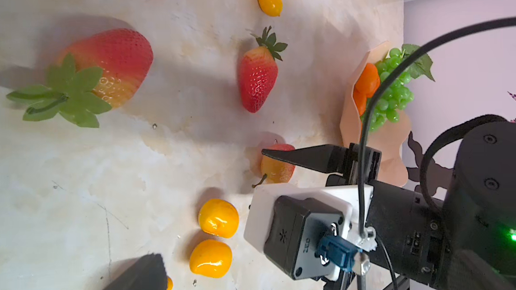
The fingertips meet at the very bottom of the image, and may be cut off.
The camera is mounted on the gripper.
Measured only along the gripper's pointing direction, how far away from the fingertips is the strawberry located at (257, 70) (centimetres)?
19.9
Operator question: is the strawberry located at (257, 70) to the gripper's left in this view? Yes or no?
Yes
